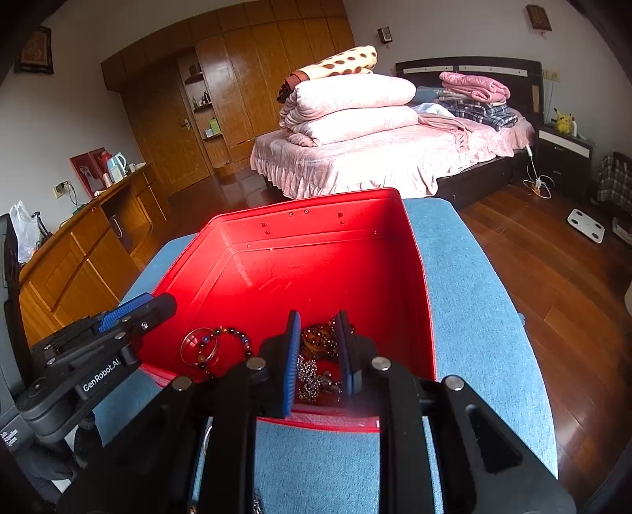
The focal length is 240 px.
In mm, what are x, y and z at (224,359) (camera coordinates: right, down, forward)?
(-89, 96, 210)

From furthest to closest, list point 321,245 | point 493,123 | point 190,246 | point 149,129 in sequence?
point 149,129, point 493,123, point 321,245, point 190,246

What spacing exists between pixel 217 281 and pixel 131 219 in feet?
6.091

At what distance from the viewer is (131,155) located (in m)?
2.501

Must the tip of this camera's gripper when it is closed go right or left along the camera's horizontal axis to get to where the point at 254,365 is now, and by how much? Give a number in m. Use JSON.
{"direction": "left", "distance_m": 0.022}

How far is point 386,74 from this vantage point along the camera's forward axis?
8.253 feet

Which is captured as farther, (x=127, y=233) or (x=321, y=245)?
(x=127, y=233)

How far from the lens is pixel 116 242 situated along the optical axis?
1.040 m

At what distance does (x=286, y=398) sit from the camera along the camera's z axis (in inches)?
2.61

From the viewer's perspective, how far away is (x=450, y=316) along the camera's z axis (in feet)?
0.629

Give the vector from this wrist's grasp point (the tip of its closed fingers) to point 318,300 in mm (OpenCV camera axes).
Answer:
(1, 6, 120)

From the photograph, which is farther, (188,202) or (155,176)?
(188,202)

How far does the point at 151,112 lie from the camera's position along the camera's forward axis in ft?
8.424

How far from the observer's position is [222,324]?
251 millimetres

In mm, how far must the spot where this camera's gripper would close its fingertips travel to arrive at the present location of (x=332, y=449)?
96

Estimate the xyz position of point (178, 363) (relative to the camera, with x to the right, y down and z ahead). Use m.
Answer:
(-0.147, 0.110, 0.212)

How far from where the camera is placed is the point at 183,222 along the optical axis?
2248 mm

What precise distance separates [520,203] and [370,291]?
160.1 centimetres

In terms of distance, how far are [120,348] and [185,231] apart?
2.288 metres

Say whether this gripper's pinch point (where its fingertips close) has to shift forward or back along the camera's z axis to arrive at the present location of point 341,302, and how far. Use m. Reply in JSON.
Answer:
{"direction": "forward", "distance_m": 0.111}

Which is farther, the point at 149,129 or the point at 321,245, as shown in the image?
the point at 149,129

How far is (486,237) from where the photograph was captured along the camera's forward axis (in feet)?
3.283

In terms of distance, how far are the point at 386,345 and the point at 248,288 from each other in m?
0.178

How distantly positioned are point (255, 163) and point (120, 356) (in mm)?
2344

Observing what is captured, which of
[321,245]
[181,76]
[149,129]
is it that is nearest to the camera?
[321,245]

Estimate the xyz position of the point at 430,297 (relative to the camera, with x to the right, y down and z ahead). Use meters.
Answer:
(0.110, 0.036, 0.215)

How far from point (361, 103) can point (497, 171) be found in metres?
0.985
